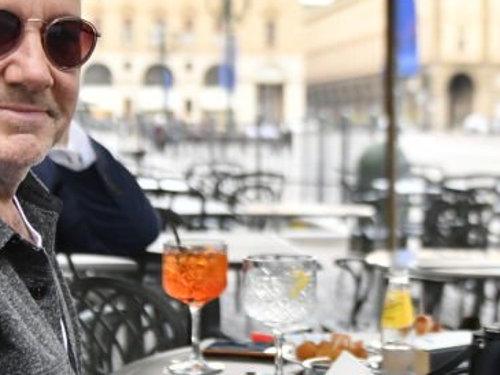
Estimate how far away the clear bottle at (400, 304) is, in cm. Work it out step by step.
Edges: (404, 250), (395, 345)
Physical size: about 16.6 cm
Size in the image = sqrt((404 - 395)^2 + (345 - 250)^2) = 95 px
Focal length: about 1110 px
Depth = focal length * physical size / size in the image = 1110 * 16.6 / 95 = 194.0 cm
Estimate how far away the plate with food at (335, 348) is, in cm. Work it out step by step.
Edges: (293, 346), (378, 350)
Physical size: about 15.5 cm
Size in the image = sqrt((378 - 293)^2 + (350 - 346)^2) = 85 px
Depth = focal length * physical size / size in the image = 1110 * 15.5 / 85 = 202.4 cm
